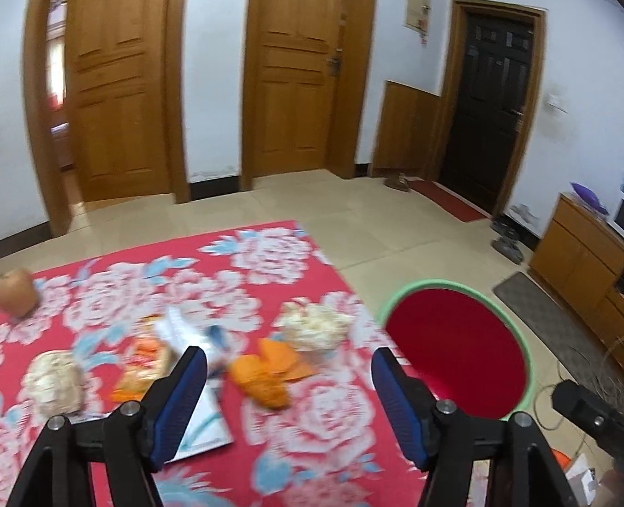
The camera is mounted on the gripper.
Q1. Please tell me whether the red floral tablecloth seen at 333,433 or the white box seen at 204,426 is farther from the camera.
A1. the red floral tablecloth

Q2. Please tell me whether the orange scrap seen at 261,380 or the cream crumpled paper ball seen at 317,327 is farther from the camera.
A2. the cream crumpled paper ball

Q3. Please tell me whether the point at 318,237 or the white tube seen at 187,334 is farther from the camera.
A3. the point at 318,237

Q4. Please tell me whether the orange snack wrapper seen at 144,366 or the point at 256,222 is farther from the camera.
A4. the point at 256,222

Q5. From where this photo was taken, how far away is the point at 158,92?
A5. about 1380 millimeters

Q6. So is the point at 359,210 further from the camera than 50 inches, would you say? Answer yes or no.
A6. yes

